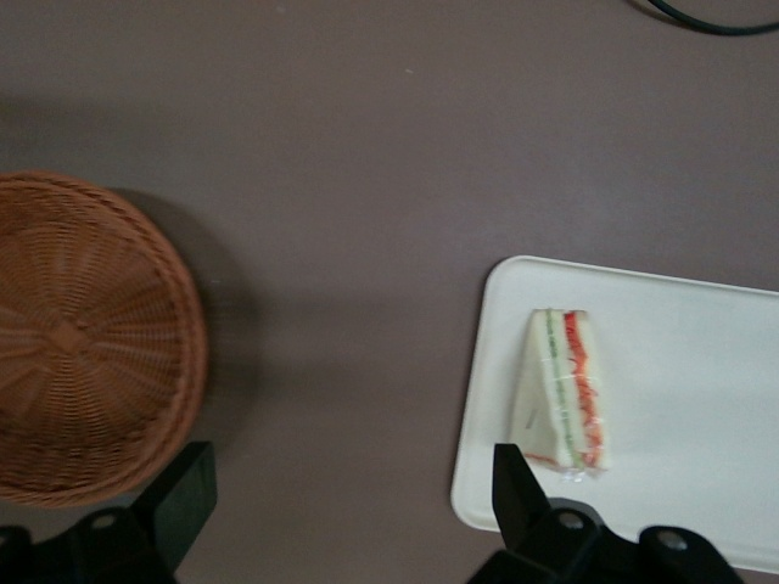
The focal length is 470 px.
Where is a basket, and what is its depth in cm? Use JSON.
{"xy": [104, 349], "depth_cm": 43.6}
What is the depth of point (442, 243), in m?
0.43
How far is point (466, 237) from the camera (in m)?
0.43
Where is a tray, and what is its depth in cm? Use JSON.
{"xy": [685, 346], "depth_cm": 43.5}
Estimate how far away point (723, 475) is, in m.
0.45
